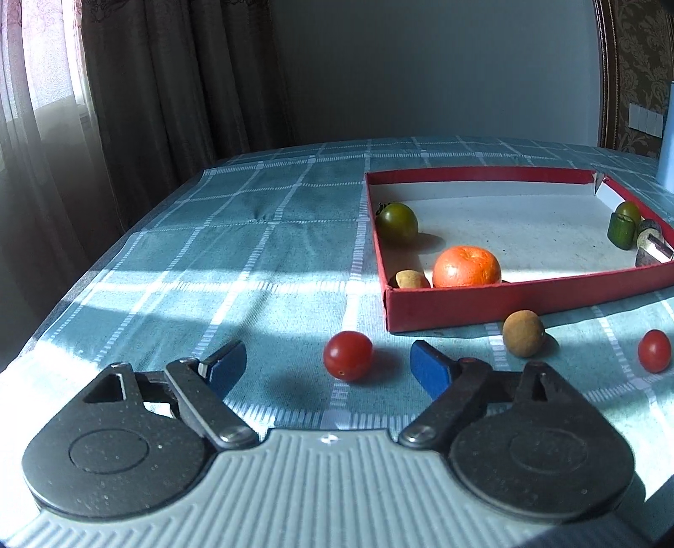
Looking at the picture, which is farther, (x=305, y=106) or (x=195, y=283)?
(x=305, y=106)

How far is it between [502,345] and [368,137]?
1.162m

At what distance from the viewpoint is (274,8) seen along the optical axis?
93.7 centimetres

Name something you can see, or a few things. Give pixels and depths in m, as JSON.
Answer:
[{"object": "teal checked cloth", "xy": [253, 253], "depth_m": 0.273}, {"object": "red tray", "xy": [527, 302], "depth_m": 0.159}, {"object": "red cherry tomato", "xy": [348, 361], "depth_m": 0.147}, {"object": "brown longan", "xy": [523, 333], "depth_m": 0.139}, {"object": "small longan", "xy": [409, 279], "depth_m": 0.174}, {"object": "green tomato", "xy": [397, 222], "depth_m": 0.232}]

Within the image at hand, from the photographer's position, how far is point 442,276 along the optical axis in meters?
0.176

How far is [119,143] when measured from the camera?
61.8cm

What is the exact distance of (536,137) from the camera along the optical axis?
0.904 metres

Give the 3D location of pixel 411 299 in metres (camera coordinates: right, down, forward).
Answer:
(0.043, 0.016, 0.161)

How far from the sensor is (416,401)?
0.457 ft

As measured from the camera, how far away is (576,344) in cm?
14.4

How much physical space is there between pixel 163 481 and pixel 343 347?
0.377 feet

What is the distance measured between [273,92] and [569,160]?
42.69 inches

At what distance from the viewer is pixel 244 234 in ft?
0.992

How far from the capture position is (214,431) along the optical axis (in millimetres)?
62

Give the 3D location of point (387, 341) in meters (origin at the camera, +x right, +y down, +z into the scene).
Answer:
(0.034, 0.042, 0.176)

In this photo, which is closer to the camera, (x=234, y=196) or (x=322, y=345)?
(x=322, y=345)

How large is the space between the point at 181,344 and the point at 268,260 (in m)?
0.104

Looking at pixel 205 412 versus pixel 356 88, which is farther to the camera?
pixel 356 88
